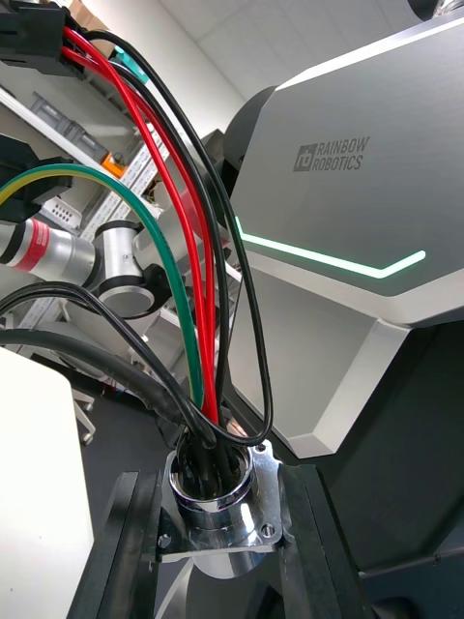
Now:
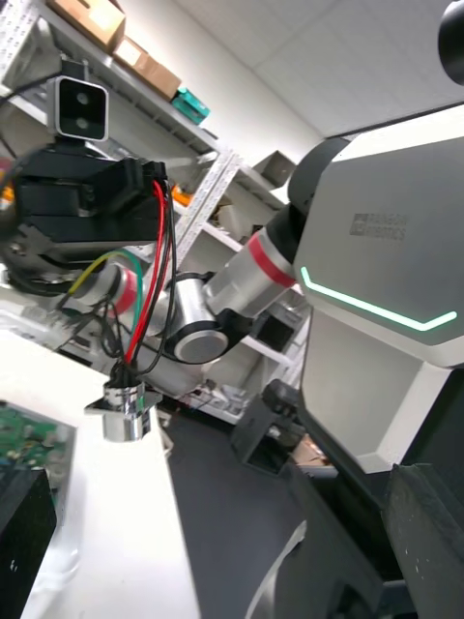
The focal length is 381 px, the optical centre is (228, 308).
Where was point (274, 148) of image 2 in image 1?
[214, 126]
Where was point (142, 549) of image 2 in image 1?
[39, 549]
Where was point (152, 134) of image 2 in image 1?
[84, 95]
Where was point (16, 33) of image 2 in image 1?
out of view
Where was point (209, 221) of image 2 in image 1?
[143, 196]
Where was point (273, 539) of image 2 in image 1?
hidden
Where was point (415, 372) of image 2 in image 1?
[365, 334]
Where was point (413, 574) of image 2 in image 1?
on the gripper
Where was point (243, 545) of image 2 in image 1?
hidden
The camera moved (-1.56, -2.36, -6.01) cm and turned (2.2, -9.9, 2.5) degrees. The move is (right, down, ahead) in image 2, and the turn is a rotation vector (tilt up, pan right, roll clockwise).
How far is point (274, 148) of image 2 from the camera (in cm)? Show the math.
Same point in image 1: (214, 126)
Lens distortion: small
Corrected for the turn = (214, 126) rotated by (-2.2, 9.9, -2.5) degrees = (272, 142)
Shift in y = 142 − 148 = -6 px, too small to triangulate
Depth by eye ≈ 307.9 cm
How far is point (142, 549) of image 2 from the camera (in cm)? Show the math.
Same point in image 1: (39, 549)
Lens distortion: too large to triangulate
Depth by eye ≈ 57.7 cm
